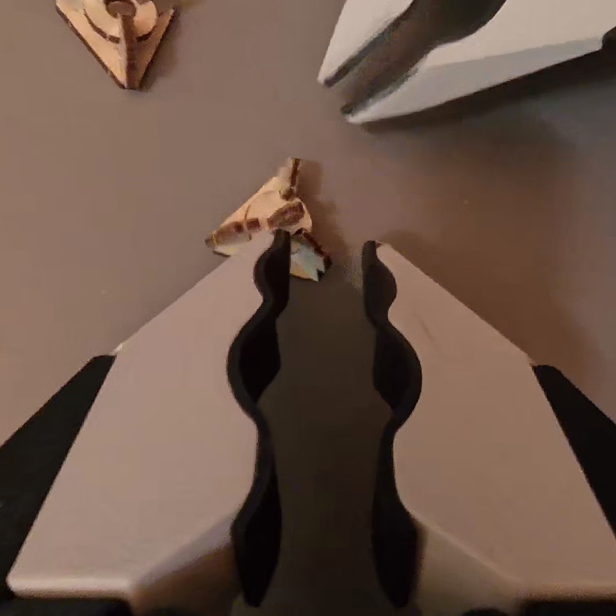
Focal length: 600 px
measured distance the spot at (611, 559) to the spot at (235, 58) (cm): 16
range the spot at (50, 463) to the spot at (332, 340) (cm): 10
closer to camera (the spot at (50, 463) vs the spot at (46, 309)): spot at (50, 463)
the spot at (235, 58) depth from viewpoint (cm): 18
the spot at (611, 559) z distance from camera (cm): 7
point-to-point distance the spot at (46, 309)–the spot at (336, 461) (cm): 8
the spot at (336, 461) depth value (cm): 16
